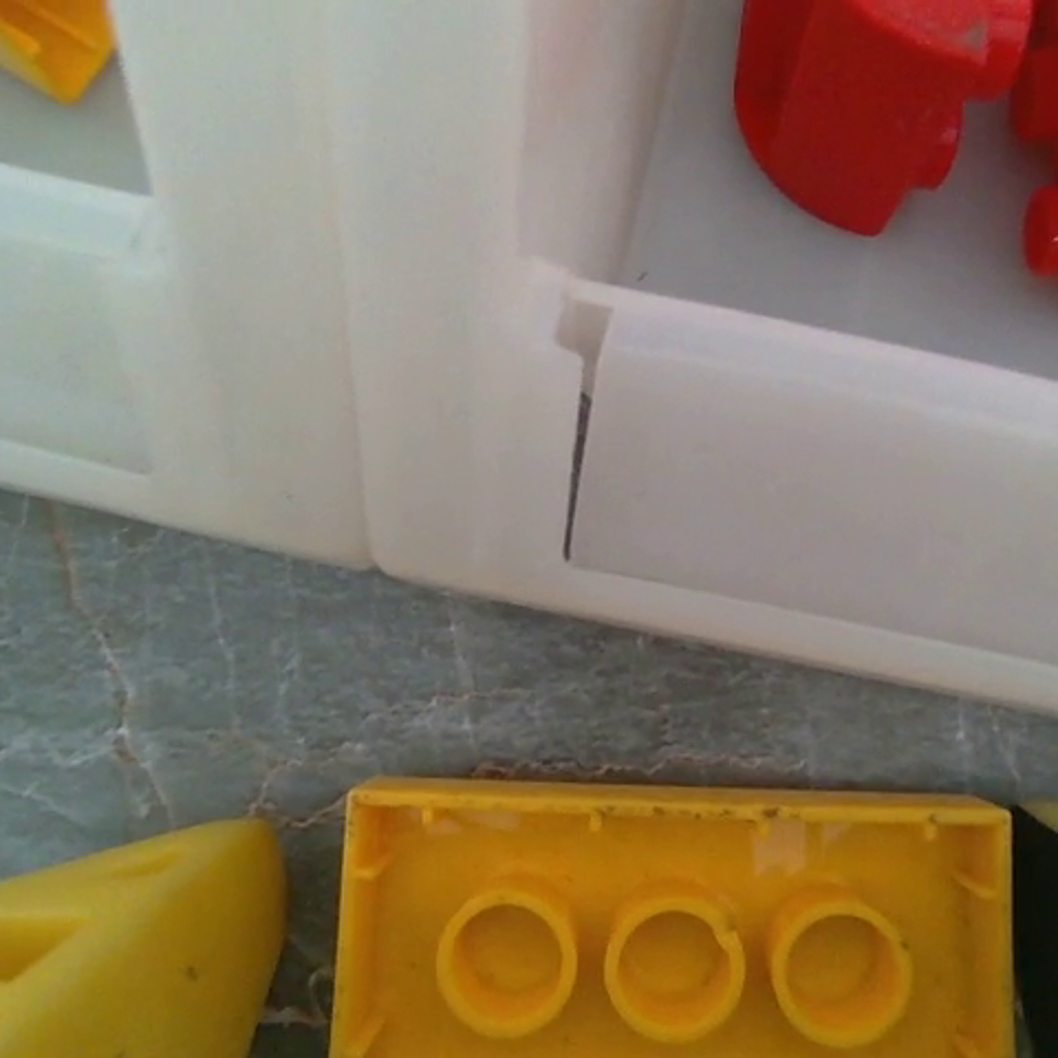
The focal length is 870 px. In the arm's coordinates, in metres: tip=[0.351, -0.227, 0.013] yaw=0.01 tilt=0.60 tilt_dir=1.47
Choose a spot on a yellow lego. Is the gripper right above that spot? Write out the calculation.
Yellow lego: pixel (523, 920)
Where the gripper would land: (648, 852)
Gap right in the picture ≈ -0.012 m
Gap up in the picture ≈ -0.004 m
Picture right, in the arm's axes = (cos(yaw), sin(yaw)) = (cos(0.01), sin(0.01)) = (1.000, 0.010)
Picture up, in the arm's axes = (-sin(yaw), cos(yaw)) = (-0.010, 1.000)
Move = gap right × picture right + gap up × picture up = -0.012 × (1.000, 0.010) + (-0.004) × (-0.010, 1.000) = (-0.012, -0.004) m
Target = tip + move = (0.351, -0.227) + (-0.012, -0.004) = (0.339, -0.231) m
Length of the move = √((-0.012)² + (-0.004)²) = 0.013 m
Lined up (within 0.02 m)? 0.013 < 0.02, so yes
